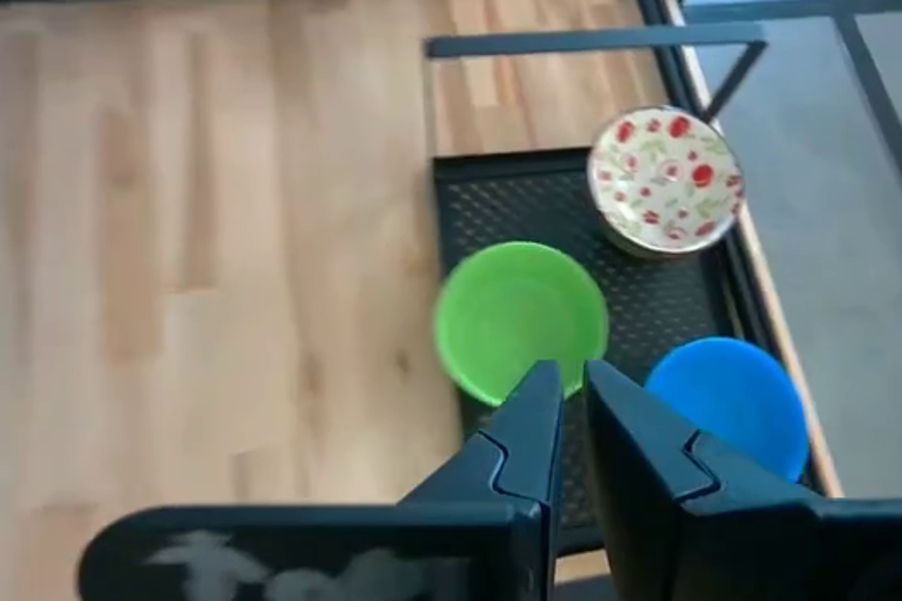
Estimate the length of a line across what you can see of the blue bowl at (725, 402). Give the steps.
Actual span ≈ 11.0 cm
Opposite edges: (669, 350), (805, 434)
Apparent span = sqrt((805 - 669)^2 + (434 - 350)^2) = 160 px
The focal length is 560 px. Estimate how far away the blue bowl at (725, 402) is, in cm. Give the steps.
Depth = focal length * actual span / apparent span = 560 * 11.0 / 160 = 38.5 cm
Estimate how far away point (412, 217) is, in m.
0.465
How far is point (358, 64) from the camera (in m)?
0.503
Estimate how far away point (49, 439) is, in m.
0.384
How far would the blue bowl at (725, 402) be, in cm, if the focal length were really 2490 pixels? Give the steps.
Depth = focal length * actual span / apparent span = 2490 * 11.0 / 160 = 171.2 cm
